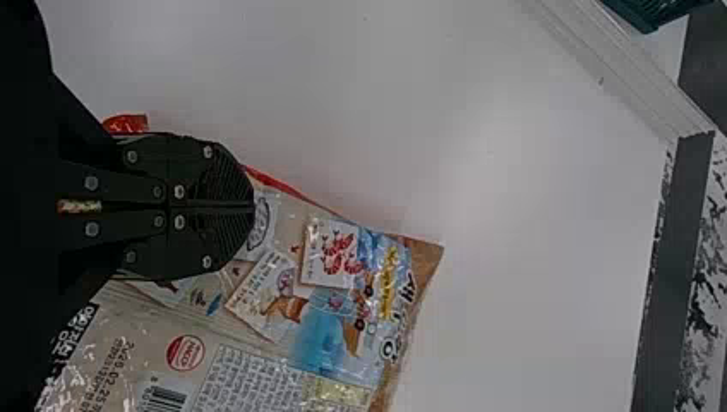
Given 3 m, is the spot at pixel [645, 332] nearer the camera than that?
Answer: Yes
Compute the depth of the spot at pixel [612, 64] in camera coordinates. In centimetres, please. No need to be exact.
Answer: 40
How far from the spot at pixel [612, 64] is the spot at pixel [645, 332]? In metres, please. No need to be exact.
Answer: 1.77
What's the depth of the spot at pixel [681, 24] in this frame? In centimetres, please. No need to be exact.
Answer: 50
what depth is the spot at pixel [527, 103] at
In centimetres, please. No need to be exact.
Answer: 36
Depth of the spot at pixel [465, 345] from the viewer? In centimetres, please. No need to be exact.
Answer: 30
